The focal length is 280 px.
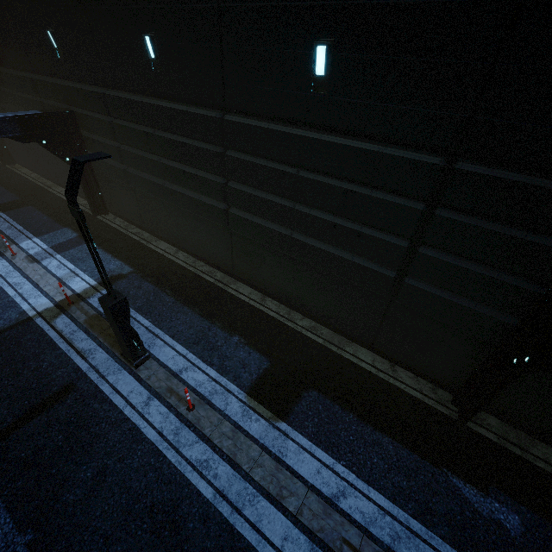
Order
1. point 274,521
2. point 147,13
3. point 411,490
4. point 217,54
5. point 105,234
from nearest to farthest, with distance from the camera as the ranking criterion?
point 274,521
point 411,490
point 217,54
point 147,13
point 105,234

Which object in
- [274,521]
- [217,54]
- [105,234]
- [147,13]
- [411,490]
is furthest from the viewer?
[105,234]

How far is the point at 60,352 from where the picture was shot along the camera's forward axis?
8289 millimetres

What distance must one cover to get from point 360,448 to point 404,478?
1054 millimetres

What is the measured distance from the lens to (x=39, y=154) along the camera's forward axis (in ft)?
57.2

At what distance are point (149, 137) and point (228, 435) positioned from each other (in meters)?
10.1

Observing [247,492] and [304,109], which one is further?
[304,109]

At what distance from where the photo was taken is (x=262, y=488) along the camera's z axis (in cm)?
599

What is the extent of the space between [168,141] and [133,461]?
31.0ft

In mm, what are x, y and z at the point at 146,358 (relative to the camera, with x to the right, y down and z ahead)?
(-3807, 2415, 8094)

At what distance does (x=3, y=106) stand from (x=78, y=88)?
10456 mm

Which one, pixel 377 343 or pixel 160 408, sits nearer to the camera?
pixel 160 408

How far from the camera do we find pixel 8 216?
14.3 meters

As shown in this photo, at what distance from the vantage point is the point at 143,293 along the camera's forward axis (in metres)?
10.4

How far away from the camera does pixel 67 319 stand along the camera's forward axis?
9305 mm

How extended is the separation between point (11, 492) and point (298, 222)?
8.87 m

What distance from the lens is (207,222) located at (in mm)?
10867

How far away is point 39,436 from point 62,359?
7.25 ft

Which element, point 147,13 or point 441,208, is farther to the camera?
point 147,13

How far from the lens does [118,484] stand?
19.3 feet

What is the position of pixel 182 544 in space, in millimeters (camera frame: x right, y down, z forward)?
(-1772, 5088, 5227)

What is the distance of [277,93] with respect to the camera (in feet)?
22.1

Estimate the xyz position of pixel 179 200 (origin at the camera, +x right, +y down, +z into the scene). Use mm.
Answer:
(-3778, -2965, 10844)
